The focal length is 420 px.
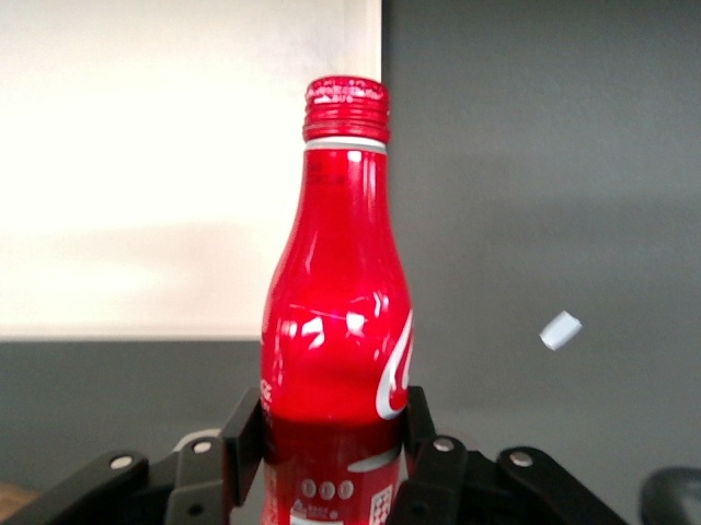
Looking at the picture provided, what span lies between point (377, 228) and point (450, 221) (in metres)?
0.197

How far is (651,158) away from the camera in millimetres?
296

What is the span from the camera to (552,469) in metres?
0.095

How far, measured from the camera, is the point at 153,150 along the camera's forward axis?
0.977ft

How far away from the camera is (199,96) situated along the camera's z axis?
0.288 metres

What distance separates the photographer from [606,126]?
0.956ft

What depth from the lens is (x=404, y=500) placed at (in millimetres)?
78

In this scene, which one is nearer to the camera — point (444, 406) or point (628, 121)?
point (628, 121)

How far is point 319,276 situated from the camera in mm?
119

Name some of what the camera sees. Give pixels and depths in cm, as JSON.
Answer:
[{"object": "coke bottle", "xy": [336, 329], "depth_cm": 11.6}, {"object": "small white scrap", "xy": [561, 329], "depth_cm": 33.0}, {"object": "cap", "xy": [345, 101], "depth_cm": 12.2}]

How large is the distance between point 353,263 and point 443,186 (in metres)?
0.203

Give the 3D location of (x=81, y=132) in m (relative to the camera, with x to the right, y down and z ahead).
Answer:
(-0.194, -0.092, 0.296)

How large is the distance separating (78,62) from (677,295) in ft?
1.531

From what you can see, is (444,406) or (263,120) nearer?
(263,120)

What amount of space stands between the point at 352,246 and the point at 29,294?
330 millimetres

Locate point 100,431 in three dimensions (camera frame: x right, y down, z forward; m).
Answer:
(-0.218, 0.144, 0.357)

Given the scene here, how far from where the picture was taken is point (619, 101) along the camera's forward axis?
28.7 cm

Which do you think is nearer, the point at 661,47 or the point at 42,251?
the point at 661,47
